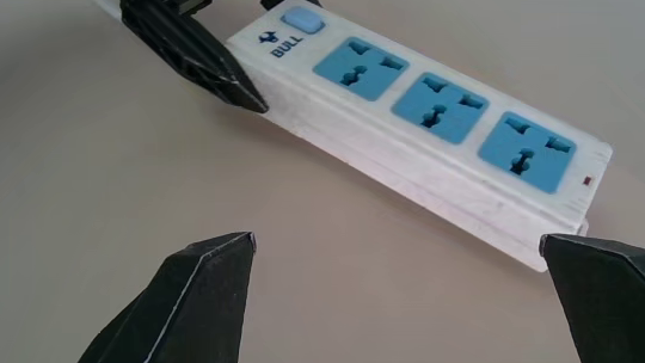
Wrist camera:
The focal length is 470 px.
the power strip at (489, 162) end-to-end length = 19.1 cm.
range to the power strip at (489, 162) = 21.5 cm.
